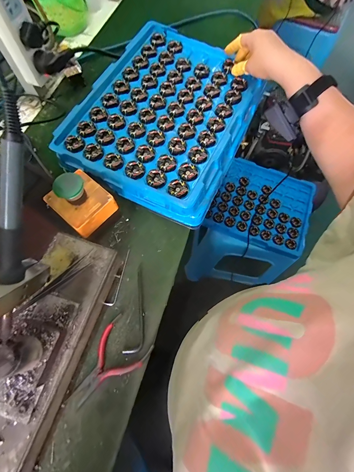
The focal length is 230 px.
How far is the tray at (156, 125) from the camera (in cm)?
42.8
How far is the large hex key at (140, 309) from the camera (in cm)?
34.6
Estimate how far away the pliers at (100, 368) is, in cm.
31.3
